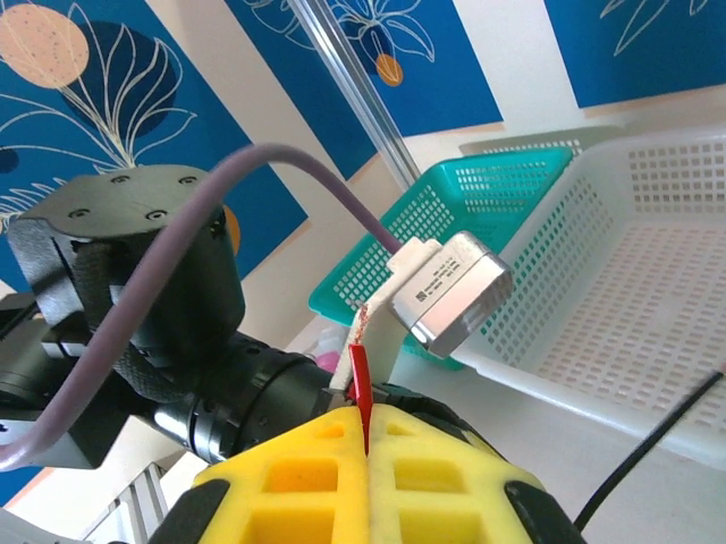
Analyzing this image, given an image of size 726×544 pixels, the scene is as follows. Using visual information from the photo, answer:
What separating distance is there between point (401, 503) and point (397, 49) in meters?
0.789

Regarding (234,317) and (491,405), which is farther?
(491,405)

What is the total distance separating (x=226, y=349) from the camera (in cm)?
18.9

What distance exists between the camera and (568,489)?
0.377 m

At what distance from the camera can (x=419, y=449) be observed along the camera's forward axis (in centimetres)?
7.3

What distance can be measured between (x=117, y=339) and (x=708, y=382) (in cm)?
44.5

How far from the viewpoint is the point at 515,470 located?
67 millimetres

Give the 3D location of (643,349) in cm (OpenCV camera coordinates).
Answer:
(27.3, 7.5, 42.6)

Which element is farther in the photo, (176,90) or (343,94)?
(343,94)

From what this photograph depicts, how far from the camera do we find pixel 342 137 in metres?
0.865

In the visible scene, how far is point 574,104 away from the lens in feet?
1.946

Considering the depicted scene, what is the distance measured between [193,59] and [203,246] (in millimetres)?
673

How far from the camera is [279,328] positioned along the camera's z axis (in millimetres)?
847

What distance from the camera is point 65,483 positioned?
68.6 cm

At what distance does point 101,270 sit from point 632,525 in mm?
398

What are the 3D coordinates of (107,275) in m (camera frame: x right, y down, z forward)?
(-0.081, 0.001, 0.141)

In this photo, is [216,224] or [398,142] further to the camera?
[398,142]

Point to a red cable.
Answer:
[361,380]
